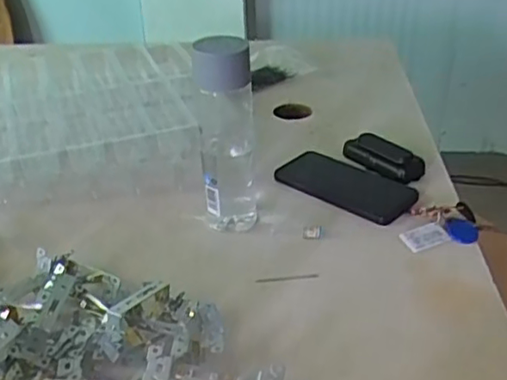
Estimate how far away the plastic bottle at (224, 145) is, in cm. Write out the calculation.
Edge pixels: (219, 35), (230, 229)
Actual size ≈ 19.9 cm
Apparent size = √((230 - 219)² + (229 - 35)²) = 194 px
Focal length ≈ 600 px
Depth = focal length · actual size / apparent size = 600 · 19.9 / 194 = 61.5 cm
